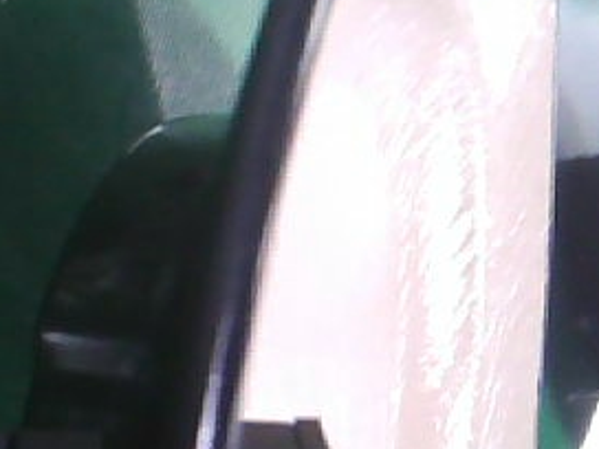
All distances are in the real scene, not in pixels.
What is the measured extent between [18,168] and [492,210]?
0.10m

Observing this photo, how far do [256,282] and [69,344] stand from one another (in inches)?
1.54

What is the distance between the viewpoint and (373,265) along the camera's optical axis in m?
0.21

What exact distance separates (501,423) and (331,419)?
2.15 inches

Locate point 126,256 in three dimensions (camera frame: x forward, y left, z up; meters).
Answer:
(0.152, 0.024, -0.005)

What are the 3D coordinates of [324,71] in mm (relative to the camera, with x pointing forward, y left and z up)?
(189, -4, 26)

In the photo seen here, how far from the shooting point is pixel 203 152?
0.23 m

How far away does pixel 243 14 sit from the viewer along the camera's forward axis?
11.18 inches

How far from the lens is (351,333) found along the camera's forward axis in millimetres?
213

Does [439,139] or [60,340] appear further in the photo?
[439,139]

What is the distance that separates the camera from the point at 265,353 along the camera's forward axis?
0.20m

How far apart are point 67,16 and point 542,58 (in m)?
0.10

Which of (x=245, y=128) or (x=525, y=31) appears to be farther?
(x=525, y=31)

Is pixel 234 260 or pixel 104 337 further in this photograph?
pixel 104 337

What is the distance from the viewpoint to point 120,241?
16.4 centimetres

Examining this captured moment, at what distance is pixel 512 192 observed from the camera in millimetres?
250

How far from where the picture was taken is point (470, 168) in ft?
0.77

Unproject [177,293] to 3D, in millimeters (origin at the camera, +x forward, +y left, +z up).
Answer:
(102, 11, -7)

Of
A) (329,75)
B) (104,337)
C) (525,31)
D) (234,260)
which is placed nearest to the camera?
(234,260)

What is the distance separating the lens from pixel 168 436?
0.300ft

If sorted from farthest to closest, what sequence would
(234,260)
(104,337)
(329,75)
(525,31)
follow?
(525,31), (329,75), (104,337), (234,260)

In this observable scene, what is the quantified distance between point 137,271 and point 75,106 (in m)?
0.10
